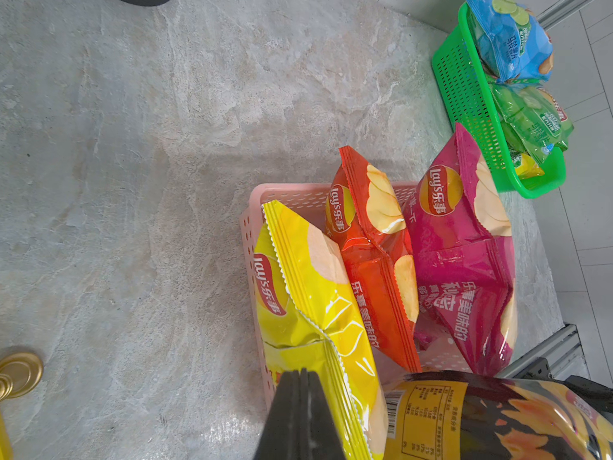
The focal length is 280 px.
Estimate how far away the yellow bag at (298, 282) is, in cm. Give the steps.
Physical size ≈ 13.0 cm
Opposite edges: (277, 201), (338, 432)
Size in pixels = √((338 - 277)² + (432 - 201)²) = 239 px
Depth = focal length · physical size / size in pixels = 280 · 13.0 / 239 = 15.2 cm
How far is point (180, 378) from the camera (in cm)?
27.6
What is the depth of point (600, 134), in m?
0.66
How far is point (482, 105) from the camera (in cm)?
52.4
